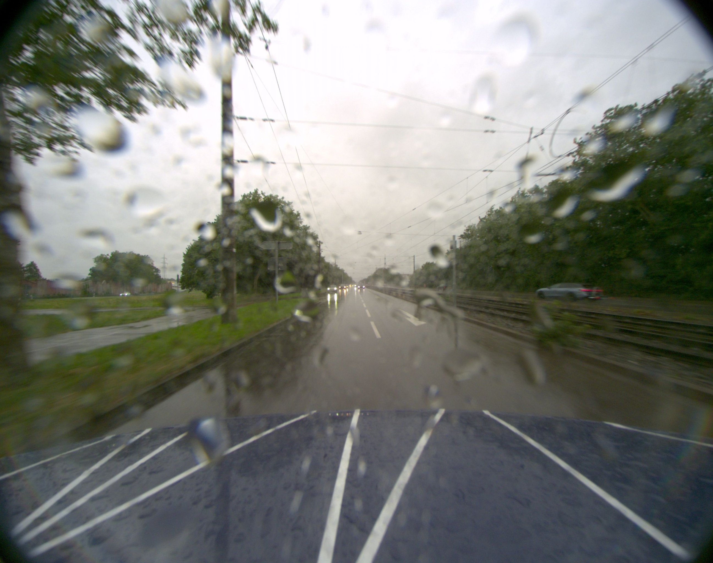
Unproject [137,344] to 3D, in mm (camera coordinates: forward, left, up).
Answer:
(6864, 6028, -1657)

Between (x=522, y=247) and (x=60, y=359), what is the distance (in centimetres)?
4894

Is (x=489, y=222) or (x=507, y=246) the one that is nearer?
(x=507, y=246)

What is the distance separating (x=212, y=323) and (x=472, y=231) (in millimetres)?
47331

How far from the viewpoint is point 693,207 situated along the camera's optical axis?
22644mm

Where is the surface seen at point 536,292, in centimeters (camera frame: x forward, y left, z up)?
(3472, -2482, -121)

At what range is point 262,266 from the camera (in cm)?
3814

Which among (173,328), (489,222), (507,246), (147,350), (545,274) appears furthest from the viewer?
(489,222)

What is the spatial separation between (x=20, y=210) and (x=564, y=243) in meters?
39.0

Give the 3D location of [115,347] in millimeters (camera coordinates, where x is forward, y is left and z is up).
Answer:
(7244, 7003, -1827)

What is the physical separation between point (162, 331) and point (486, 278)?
5475 centimetres

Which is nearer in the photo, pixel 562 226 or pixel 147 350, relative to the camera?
pixel 147 350

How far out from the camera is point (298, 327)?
31.9 feet

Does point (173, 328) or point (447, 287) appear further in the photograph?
point (447, 287)

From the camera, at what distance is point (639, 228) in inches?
1011

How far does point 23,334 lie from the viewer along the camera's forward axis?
8936 mm

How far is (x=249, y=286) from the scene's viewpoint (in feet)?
132

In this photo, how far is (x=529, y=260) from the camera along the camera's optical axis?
35694mm

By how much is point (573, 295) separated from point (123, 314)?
30995 millimetres

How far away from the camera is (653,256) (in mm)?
21931

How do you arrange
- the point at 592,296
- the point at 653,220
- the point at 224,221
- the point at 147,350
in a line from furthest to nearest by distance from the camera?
the point at 653,220 → the point at 592,296 → the point at 224,221 → the point at 147,350

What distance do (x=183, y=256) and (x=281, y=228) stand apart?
36226mm

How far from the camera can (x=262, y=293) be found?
40.0 meters
